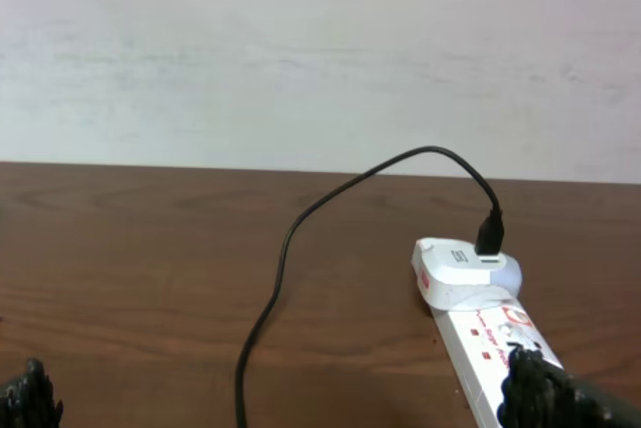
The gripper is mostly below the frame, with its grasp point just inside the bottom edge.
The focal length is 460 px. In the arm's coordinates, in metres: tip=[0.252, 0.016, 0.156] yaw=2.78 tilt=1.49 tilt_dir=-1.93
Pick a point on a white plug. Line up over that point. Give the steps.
White plug: at (471, 284)
Spot straight below the gripper: below the picture
Error right in the picture ~ 0.143 m
Error up in the picture ~ 0.206 m
Picture right, in the arm's axes = (cos(yaw), sin(yaw)) = (cos(2.78), sin(2.78)) = (-0.935, 0.354)
Picture up, in the arm's axes = (-sin(yaw), cos(yaw)) = (-0.354, -0.935)
Move = error right * picture right + error up * picture up = 0.143 * (-0.935, 0.354) + 0.206 * (-0.354, -0.935) = (-0.207, -0.142) m
New position = tip + move = (0.252, 0.016) + (-0.207, -0.142) = (0.045, -0.126) m
Distance to move = sqrt((-0.207)**2 + (-0.142)**2) = 0.251 m
Lined up already (within 0.02 m)? 0.251 >= 0.02, so no
